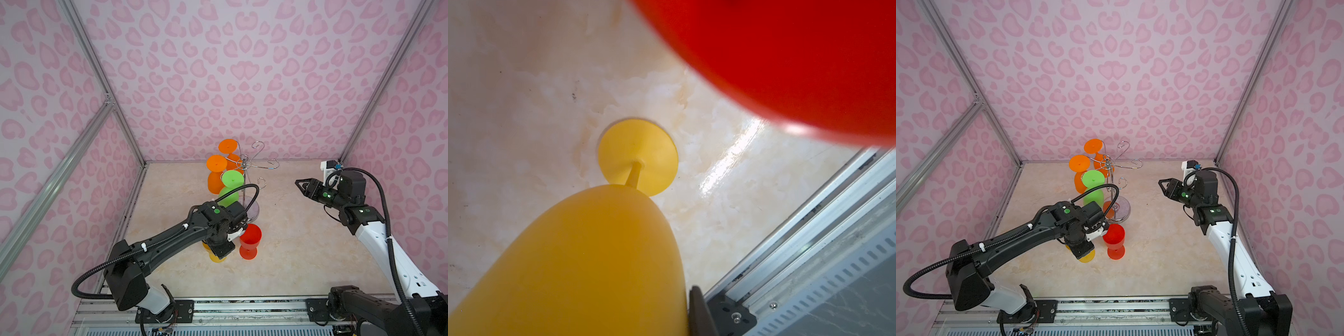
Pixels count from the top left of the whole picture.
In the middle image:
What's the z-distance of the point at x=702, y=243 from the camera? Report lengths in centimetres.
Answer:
24.3 centimetres.
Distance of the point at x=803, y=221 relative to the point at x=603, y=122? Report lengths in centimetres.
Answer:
23.2 centimetres.
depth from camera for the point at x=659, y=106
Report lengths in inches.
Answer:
7.5 inches.
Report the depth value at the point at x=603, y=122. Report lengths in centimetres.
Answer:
19.8 centimetres.
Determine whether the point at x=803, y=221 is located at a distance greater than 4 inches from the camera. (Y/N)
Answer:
Y.
